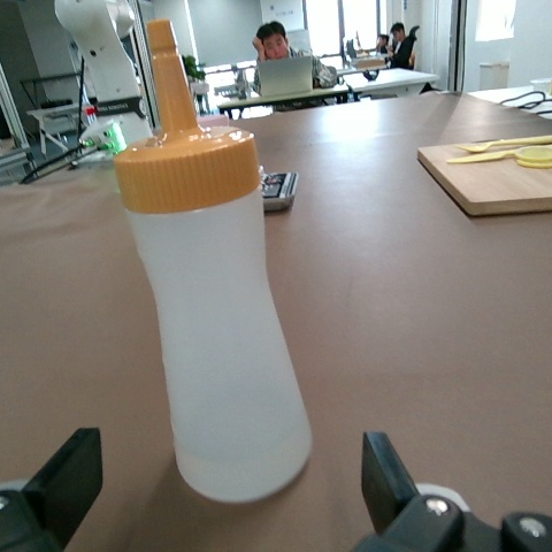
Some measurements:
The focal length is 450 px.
find the forward offset of the bottle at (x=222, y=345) from the fingertips along the gripper's pointing direction
In centimetres, please. Leave out the unit.
1.8
Give the lateral move that would center the gripper on the bottle. In centimetres, please. Leave out the unit. Count right as positive.
-0.6
From the wrist camera's point of view, how high or low is the bottle relative to the gripper's aim (centimetres)? Leave out the unit. Positive means down.
-3.1
